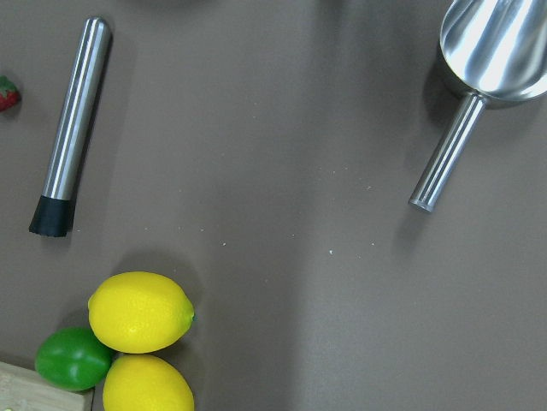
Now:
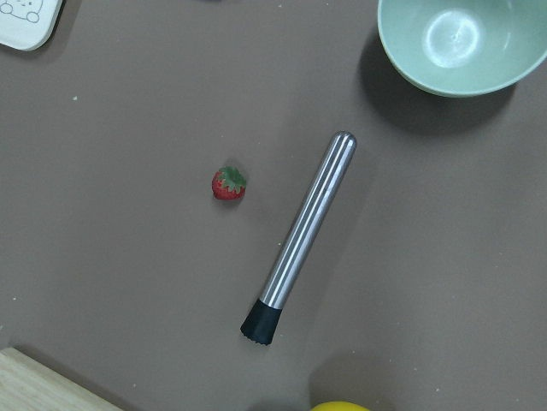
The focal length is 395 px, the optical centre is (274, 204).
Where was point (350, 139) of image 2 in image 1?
[100, 23]
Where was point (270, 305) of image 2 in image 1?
[53, 197]
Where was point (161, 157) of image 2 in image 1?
out of view
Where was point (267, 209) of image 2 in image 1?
[45, 111]
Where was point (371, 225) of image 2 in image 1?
[141, 103]
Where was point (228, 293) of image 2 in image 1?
[24, 202]
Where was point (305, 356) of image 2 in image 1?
[105, 244]
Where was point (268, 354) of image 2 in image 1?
[71, 251]
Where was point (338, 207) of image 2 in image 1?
[108, 94]
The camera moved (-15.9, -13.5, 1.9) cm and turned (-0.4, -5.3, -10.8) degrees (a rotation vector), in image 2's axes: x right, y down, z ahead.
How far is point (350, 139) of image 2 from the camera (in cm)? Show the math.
In image 1: (100, 23)
Lens distortion: small
With the camera's turn undone = (100, 23) rotated by (0.4, 5.3, 10.8) degrees = (177, 0)
Shift in x = 177 − 350 = -173 px
Pixels from centre = 177 − 274 = -97 px
Depth = (focal length × move right − pixels from centre × move ahead) ÷ shift = (395 × (-15.9) − (-97) × 1.9) ÷ (-173) = (-6280.5 − (-184.3)) ÷ (-173) = -6096.2 ÷ (-173) = 35.2 cm
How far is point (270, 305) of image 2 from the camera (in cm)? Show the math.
In image 1: (53, 197)
Lens distortion: small
With the camera's turn undone = (53, 197) rotated by (0.4, 5.3, 10.8) degrees = (104, 159)
Shift in x = 104 − 270 = -166 px
Pixels from centre = 104 − 274 = -170 px
Depth = (focal length × move right − pixels from centre × move ahead) ÷ shift = (395 × (-15.9) − (-170) × 1.9) ÷ (-166) = (-6280.5 − (-323)) ÷ (-166) = -5957.5 ÷ (-166) = 35.9 cm
